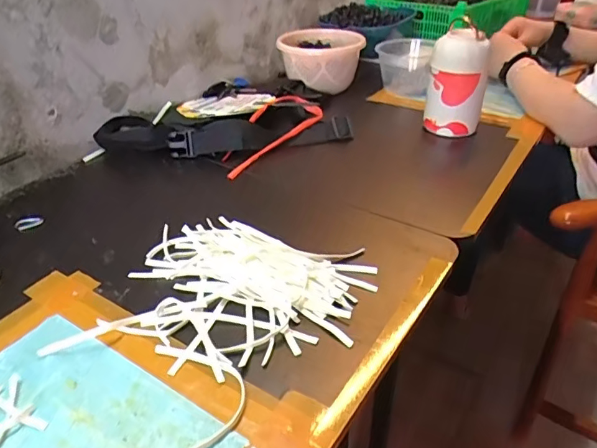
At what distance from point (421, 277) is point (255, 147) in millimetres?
370

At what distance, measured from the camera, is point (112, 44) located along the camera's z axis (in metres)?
0.772

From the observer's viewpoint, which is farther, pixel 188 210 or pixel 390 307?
pixel 188 210

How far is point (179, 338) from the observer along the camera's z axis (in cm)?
45.6

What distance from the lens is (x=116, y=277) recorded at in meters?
0.538

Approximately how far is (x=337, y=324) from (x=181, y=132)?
17.93 inches

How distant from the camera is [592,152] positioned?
35.58 inches

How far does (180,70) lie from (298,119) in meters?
0.245

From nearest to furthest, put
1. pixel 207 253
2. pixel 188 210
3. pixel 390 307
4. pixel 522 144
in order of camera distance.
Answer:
pixel 390 307
pixel 207 253
pixel 188 210
pixel 522 144

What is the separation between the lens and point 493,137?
86.5 cm

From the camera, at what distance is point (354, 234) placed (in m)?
0.571

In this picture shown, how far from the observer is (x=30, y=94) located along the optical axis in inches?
27.27

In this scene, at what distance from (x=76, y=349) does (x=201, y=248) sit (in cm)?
16.9

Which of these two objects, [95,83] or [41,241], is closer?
[41,241]

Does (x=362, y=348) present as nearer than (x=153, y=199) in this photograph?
Yes

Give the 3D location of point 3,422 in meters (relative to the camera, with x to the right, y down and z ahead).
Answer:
(-0.235, 0.158, 0.384)

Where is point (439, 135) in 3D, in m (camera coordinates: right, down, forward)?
(0.247, -0.155, 0.841)

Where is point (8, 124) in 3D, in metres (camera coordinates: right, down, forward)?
(-0.412, -0.142, 0.683)

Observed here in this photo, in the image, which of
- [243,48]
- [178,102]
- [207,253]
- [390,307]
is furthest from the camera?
[243,48]

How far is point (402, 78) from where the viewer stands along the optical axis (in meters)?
1.056

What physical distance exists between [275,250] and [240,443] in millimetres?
221

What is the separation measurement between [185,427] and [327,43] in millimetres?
917

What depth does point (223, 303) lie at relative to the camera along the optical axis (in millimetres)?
485
